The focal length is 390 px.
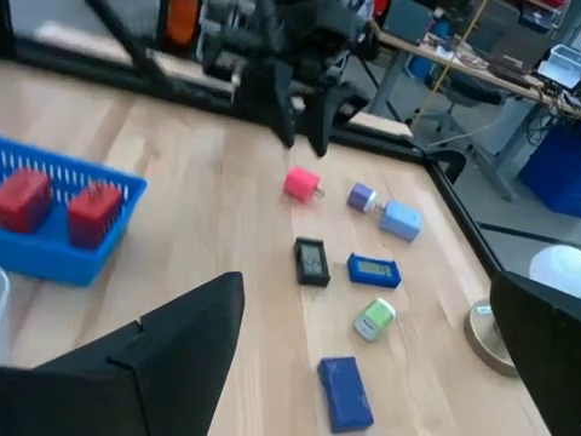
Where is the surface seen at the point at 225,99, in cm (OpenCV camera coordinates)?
(-10.8, -20.1, 68.0)

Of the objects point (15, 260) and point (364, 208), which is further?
point (364, 208)

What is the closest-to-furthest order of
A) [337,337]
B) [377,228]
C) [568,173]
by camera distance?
1. [337,337]
2. [377,228]
3. [568,173]

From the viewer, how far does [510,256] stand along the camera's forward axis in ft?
7.104

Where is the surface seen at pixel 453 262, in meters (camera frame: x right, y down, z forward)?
(0.238, 0.065, 0.550)

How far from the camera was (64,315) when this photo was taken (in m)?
0.337

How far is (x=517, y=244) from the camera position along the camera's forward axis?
7.527ft

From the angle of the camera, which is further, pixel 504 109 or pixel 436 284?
pixel 504 109

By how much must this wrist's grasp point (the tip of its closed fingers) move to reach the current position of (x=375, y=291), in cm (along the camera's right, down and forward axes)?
(8.1, 6.9, 35.2)

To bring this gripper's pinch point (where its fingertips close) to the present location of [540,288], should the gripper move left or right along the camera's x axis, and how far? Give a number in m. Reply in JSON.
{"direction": "right", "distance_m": 0.036}

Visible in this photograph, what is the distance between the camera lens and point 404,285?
483 millimetres

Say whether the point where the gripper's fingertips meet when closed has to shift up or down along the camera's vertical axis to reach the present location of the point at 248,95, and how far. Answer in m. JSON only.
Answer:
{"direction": "up", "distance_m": 0.141}

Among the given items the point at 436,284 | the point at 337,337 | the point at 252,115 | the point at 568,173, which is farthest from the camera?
the point at 568,173

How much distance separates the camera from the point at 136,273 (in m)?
0.387

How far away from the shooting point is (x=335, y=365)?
34.9cm

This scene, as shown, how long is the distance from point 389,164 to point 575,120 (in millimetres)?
2749

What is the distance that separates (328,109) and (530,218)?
108.97 inches

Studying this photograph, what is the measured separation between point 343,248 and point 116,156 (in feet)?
1.007

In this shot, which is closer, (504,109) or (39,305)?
(39,305)

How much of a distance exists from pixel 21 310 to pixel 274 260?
23.1 cm

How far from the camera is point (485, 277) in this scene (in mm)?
544

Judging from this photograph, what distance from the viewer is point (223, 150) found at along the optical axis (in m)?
0.590

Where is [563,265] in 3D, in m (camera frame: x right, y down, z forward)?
(0.263, 0.046, 0.350)

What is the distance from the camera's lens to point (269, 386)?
336mm

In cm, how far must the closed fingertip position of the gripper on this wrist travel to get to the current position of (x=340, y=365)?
26.9

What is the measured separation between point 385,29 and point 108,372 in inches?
90.69

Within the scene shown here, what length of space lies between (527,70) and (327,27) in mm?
2757
